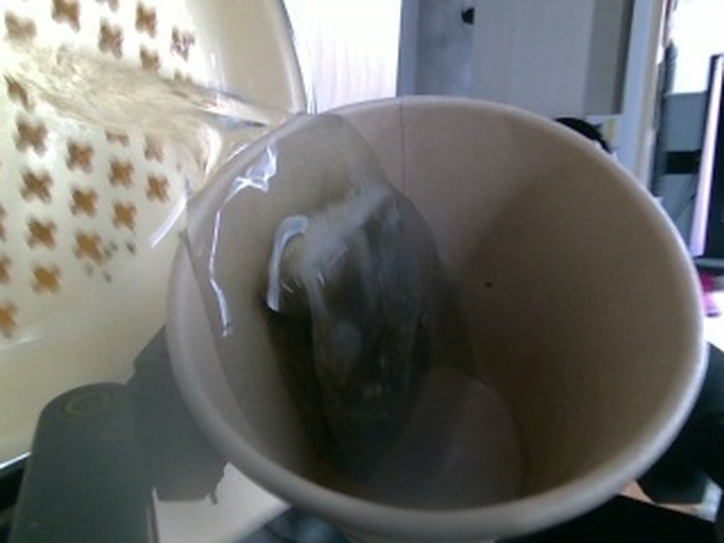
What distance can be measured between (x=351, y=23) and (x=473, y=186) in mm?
310

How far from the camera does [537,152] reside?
0.088 m

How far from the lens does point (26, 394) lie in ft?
0.366

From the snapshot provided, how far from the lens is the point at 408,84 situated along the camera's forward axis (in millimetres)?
1665

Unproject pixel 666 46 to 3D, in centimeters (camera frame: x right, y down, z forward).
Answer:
(76.3, -56.5, 122.0)

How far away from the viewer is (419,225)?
0.110m

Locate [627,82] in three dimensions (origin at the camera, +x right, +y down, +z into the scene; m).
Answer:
(0.619, -0.440, 1.135)

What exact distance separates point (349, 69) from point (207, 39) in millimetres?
239

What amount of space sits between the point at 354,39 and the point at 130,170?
0.919ft

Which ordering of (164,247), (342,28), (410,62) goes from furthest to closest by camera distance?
1. (410,62)
2. (342,28)
3. (164,247)

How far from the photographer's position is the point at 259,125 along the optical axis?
15.2 centimetres

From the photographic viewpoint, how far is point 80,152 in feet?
0.398

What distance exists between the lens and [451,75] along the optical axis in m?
1.907

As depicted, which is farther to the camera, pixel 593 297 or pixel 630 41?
pixel 630 41

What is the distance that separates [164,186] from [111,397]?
0.088 meters

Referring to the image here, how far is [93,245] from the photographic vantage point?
0.128 meters

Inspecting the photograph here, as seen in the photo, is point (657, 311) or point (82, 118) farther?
point (82, 118)

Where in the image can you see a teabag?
[360, 329]
